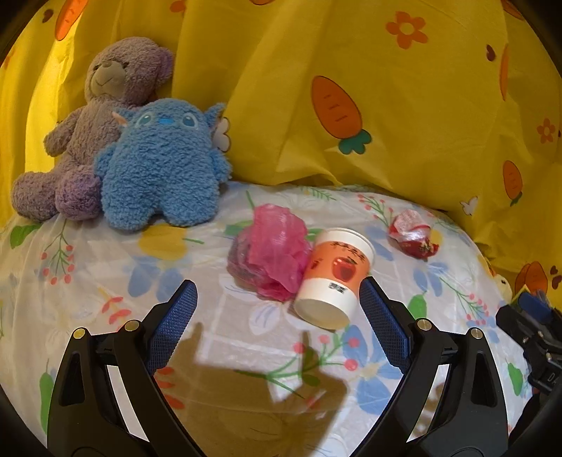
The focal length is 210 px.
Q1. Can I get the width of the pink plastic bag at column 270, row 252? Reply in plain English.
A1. I'd put it at 6.8 cm.

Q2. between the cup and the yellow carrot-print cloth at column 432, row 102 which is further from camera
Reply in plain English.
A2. The yellow carrot-print cloth sits farther back.

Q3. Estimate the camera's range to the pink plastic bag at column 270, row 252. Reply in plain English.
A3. Around 17.0 cm.

